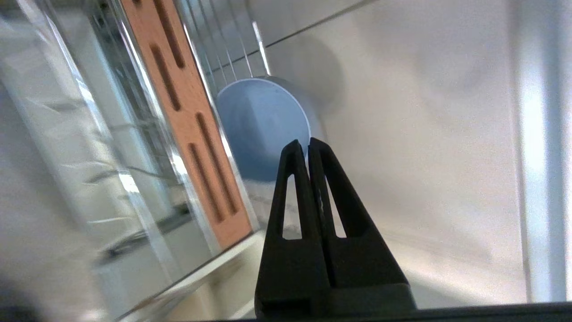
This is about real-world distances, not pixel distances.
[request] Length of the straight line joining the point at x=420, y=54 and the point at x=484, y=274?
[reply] 28.0 centimetres
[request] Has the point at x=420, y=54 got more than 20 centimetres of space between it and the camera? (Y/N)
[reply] Y
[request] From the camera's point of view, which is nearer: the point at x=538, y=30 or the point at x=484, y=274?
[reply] the point at x=538, y=30
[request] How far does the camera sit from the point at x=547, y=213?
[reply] 25.9 centimetres
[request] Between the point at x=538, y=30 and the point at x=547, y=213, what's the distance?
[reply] 15.8 centimetres
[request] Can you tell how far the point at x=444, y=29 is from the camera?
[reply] 27.9 centimetres
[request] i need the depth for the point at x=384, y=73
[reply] 34.9 centimetres
